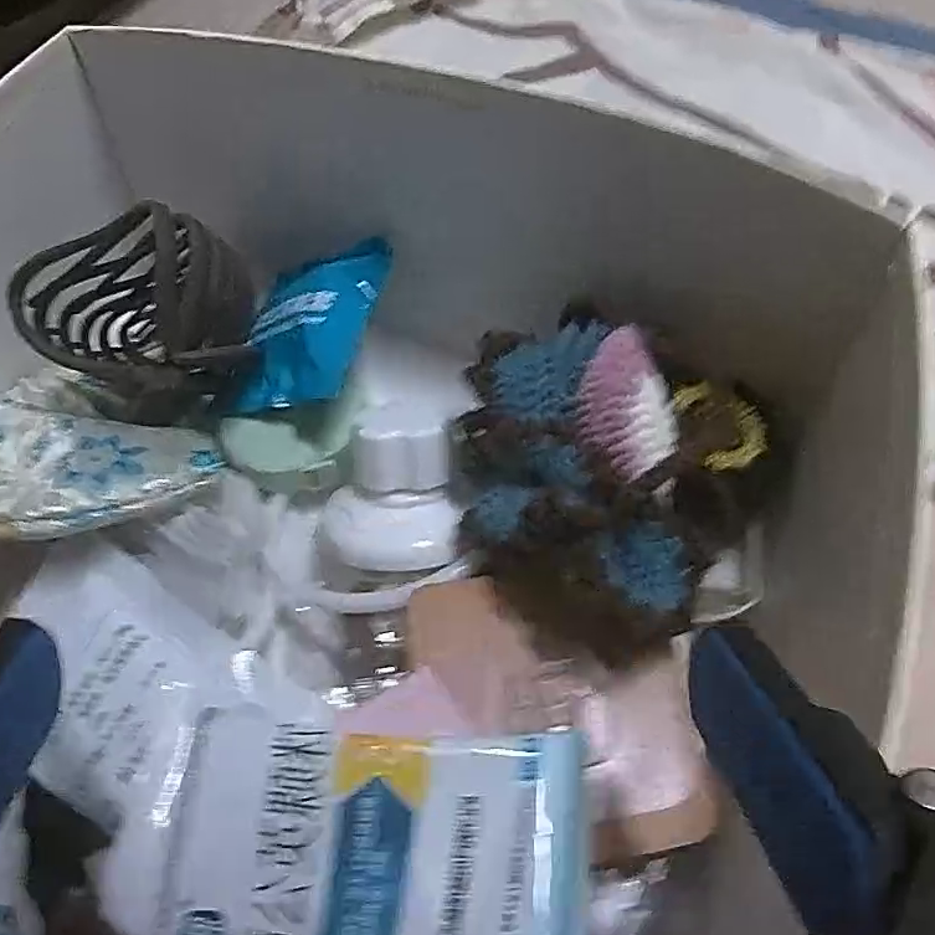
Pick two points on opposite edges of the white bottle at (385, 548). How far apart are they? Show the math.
Real size: about 3.5 cm
Edge pixels: (330, 558), (457, 537)
Size in pixels = sqrt((457 - 330)^2 + (558 - 537)^2) = 129 px
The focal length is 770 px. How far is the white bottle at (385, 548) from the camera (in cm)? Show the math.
Depth = focal length * real size / size in pixels = 770 * 3.5 / 129 = 20.9 cm
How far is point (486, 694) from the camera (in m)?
0.162
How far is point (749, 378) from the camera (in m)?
0.203
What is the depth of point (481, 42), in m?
0.376
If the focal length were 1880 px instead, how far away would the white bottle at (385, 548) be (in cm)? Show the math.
Depth = focal length * real size / size in pixels = 1880 * 3.5 / 129 = 51.0 cm
